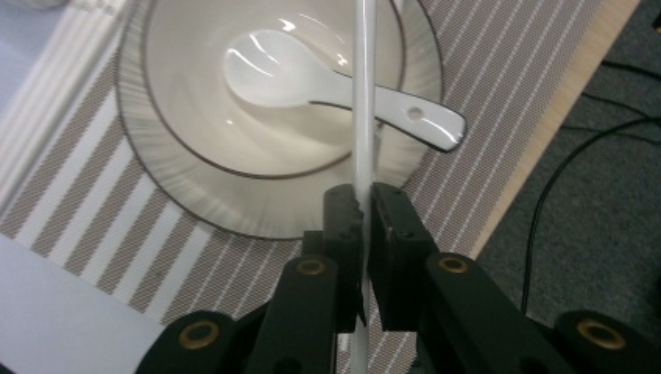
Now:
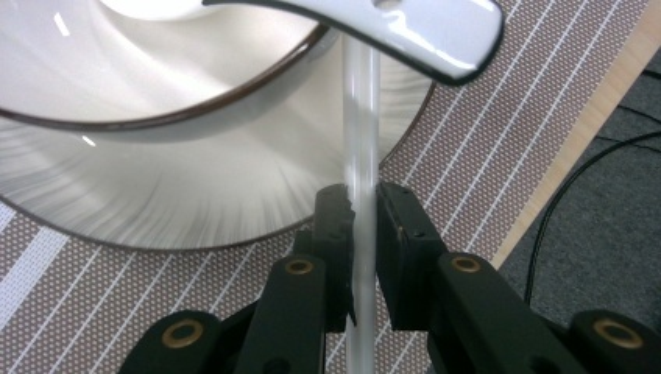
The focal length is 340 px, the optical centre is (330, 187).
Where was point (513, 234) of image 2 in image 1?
[494, 218]
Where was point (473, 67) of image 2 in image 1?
[454, 143]
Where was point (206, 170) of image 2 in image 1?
[296, 189]
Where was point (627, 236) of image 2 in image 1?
[614, 217]
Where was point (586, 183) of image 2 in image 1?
[574, 171]
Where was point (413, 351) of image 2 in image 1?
hidden
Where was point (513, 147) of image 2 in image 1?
[489, 160]
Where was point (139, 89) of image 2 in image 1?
[260, 144]
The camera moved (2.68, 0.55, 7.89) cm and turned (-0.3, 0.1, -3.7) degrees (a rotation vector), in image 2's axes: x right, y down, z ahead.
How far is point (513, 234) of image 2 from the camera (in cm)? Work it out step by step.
In image 1: (494, 218)
Lens distortion: small
Without the rotation = (494, 218) rotated by (0.3, -0.1, 3.7) degrees = (491, 227)
Parallax in x = 491 - 513 = -22 px
Pixels from centre = 491 - 330 = 161 px
Depth = (focal length · move right - pixels from centre · move ahead) / parallax = (340 · 2.68 - 161 · 7.89) / (-22) = (911.2 - 1270.29) / (-22) = -359.09 / (-22) = 16.3 cm
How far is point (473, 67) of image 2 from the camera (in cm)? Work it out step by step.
In image 1: (454, 143)
Lens distortion: small
Without the rotation = (454, 143) rotated by (0.3, -0.1, 3.7) degrees = (456, 149)
Parallax in y = 149 - 67 = 82 px
Pixels from centre = 149 - 187 = -38 px
Depth = (focal length · move down - pixels from centre · move ahead) / parallax = (340 · 0.55 - (-38) · 7.89) / 82 = (187 - (-299.82)) / 82 = 486.82 / 82 = 5.9 cm
